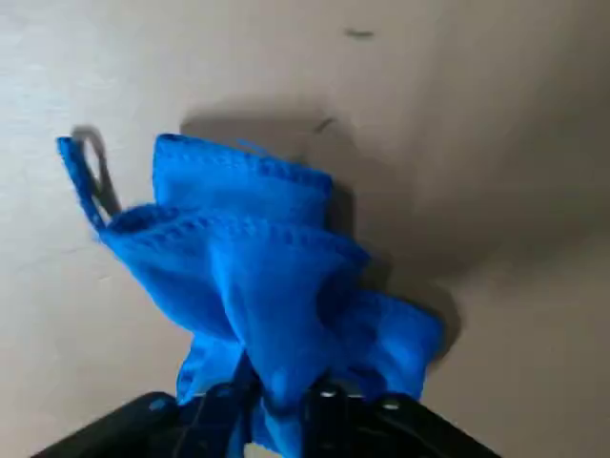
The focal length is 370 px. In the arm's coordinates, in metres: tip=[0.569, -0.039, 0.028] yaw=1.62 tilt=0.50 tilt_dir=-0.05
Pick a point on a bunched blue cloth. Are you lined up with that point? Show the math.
Bunched blue cloth: at (266, 276)
Going straight down, the gripper lands at: (286, 360)
Error right in the picture ≈ -0.002 m
Error up in the picture ≈ 0.061 m
Picture right, in the arm's axes = (cos(yaw), sin(yaw)) = (cos(1.62), sin(1.62)) = (-0.049, 0.999)
Picture up, in the arm's axes = (-sin(yaw), cos(yaw)) = (-0.999, -0.049)
Move = error right × picture right + error up × picture up = -0.002 × (-0.049, 0.999) + 0.061 × (-0.999, -0.049) = (-0.061, -0.005) m
New position = tip + move = (0.569, -0.039) + (-0.061, -0.005) = (0.508, -0.044) m
Length of the move = √((-0.061)² + (-0.005)²) = 0.061 m
Lined up (within 0.02 m)? 0.061 ≥ 0.02, so no
